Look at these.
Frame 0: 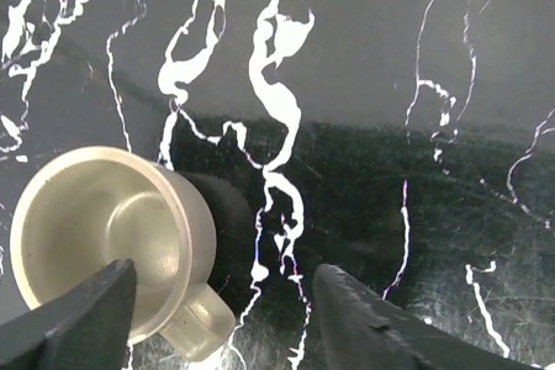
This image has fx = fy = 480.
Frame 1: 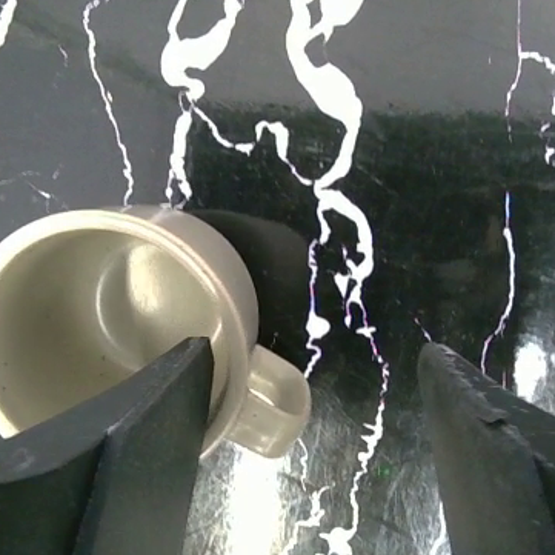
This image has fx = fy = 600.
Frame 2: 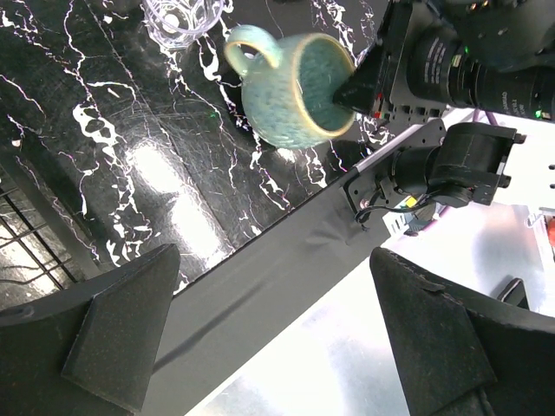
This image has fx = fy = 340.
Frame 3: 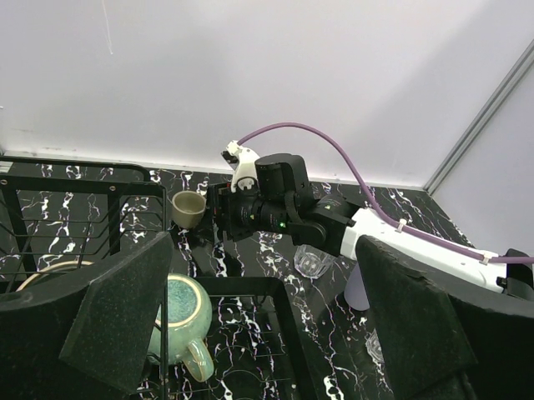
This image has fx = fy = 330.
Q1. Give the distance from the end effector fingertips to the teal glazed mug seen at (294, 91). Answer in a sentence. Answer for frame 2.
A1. The straight-line distance between the gripper tips and the teal glazed mug seen at (294, 91) is 7.1 inches.

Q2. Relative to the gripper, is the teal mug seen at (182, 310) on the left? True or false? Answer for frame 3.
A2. true

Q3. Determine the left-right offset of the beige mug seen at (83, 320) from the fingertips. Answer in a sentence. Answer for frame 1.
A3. The left/right gap between the gripper fingers and the beige mug seen at (83, 320) measures 2.6 inches to the left.

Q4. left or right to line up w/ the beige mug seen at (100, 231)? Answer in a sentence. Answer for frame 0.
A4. To center on the beige mug seen at (100, 231), the arm must translate left.

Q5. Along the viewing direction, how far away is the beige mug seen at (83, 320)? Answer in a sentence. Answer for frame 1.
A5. The distance from the camera to the beige mug seen at (83, 320) comes out to 6.8 inches.

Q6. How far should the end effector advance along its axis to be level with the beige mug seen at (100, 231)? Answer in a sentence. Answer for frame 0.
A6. For the fingertips to be even with the beige mug seen at (100, 231), the arm must advance 1.7 inches.

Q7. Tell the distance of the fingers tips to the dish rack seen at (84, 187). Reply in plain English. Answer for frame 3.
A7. Straight-line range from the fingertips to the dish rack seen at (84, 187): 10.4 inches.

